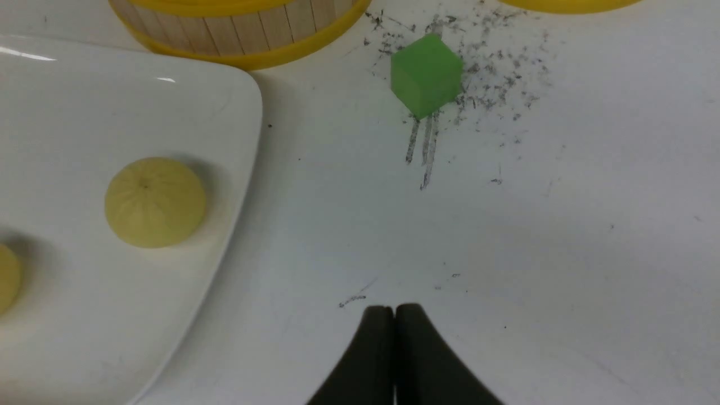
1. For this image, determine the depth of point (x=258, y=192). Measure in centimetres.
32.9
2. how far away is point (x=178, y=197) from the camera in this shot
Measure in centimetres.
28.8
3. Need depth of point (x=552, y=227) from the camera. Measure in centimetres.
30.9
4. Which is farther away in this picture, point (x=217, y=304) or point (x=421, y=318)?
point (x=217, y=304)
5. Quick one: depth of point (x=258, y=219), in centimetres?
32.0
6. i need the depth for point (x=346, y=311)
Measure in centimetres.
29.2
